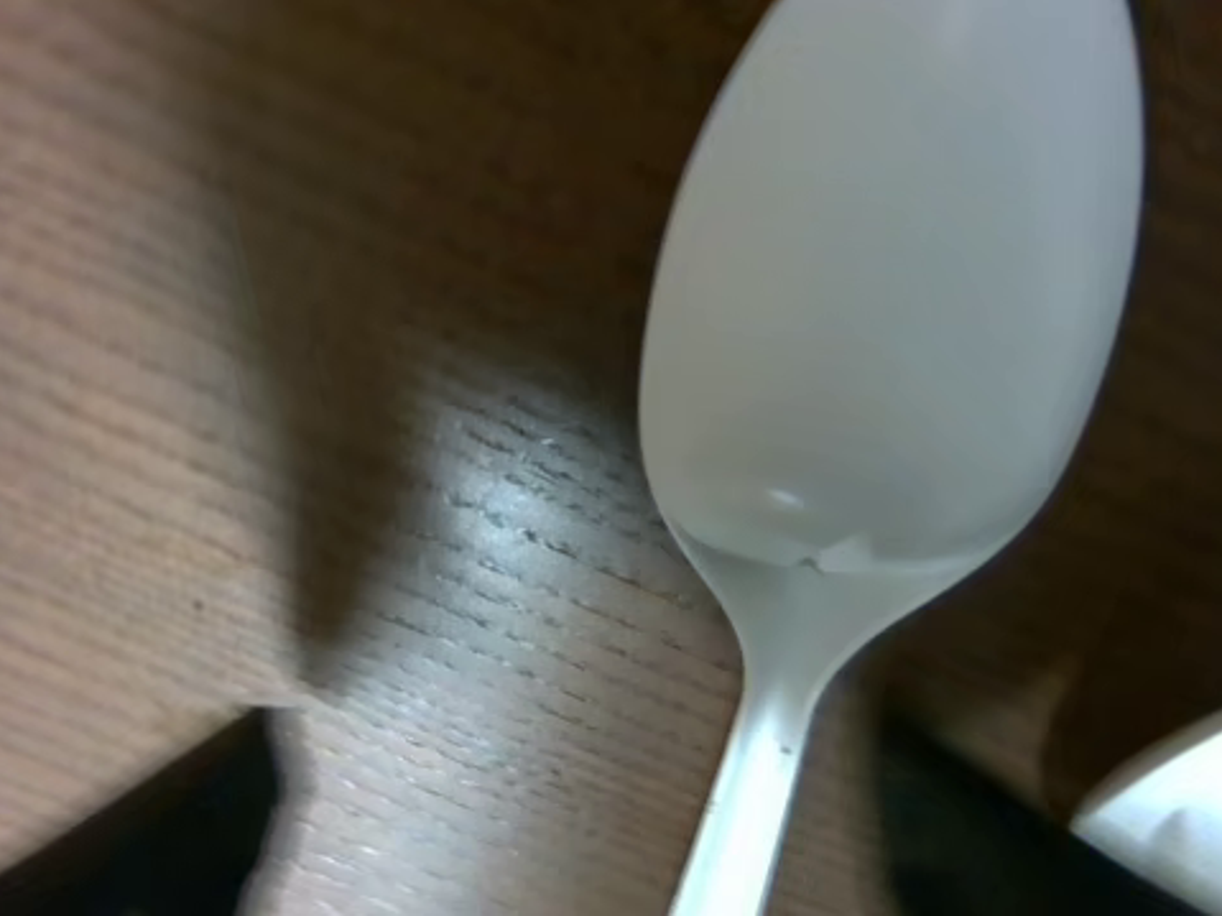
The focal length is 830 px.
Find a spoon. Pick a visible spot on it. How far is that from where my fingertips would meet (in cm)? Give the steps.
Where the fingertips would meet: at (556, 752), depth ≈ 9.5 cm
Spoon: at (896, 269), depth ≈ 6.9 cm
Forward = object depth - fingertip depth = 6.9 - 9.5 = -2.6 cm
Right of the fingertips ≈ 2.9 cm
Down from the fingertips ≈ -5.0 cm
Distance = sqrt(forward^2 + right^2 + down^2) = sqrt((-2.6)^2 + 2.9^2 + (-5.0)^2) = 6.3 cm
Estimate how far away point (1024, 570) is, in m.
0.083
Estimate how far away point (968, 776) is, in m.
0.079
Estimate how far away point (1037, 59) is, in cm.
6.0
